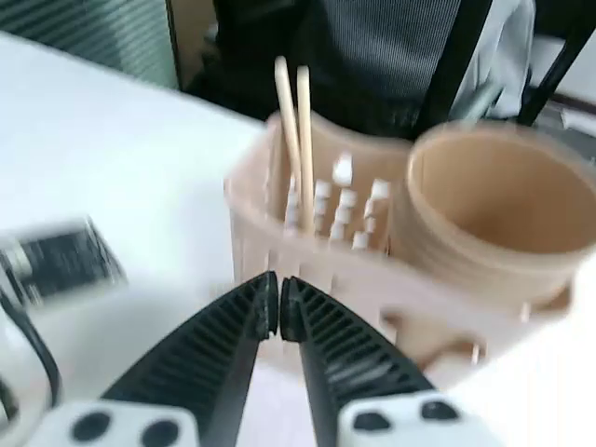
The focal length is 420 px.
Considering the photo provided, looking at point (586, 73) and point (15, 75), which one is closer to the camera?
point (15, 75)

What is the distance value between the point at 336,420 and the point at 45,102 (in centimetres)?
53.5

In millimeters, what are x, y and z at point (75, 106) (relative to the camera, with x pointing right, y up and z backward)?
(-250, 128, -491)

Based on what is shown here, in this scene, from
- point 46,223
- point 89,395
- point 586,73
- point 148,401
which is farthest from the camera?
point 586,73

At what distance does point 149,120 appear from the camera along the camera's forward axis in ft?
1.590

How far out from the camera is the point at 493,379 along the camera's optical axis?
0.301m

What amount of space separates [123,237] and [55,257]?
55 mm

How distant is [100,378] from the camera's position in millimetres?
289

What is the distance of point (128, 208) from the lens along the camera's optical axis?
15.90 inches

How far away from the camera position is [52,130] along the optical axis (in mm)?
463

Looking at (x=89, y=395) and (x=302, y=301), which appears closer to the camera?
(x=302, y=301)

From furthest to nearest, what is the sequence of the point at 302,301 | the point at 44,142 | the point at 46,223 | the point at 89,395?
the point at 44,142 → the point at 46,223 → the point at 89,395 → the point at 302,301

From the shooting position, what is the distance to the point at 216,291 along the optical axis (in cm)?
34.7

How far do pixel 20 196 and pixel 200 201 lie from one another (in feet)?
0.545

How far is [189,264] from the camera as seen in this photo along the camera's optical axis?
36.4 cm

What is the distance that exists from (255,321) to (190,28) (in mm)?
936

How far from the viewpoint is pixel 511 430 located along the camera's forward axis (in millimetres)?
280

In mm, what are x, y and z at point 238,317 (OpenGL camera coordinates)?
(-14, -25, -108)

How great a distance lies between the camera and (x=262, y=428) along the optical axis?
10.60 inches

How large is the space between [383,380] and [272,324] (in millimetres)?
48

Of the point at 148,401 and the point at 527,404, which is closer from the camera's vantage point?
the point at 148,401

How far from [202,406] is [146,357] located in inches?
0.79

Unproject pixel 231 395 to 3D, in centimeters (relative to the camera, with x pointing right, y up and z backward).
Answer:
(-1.3, -3.9, -9.3)
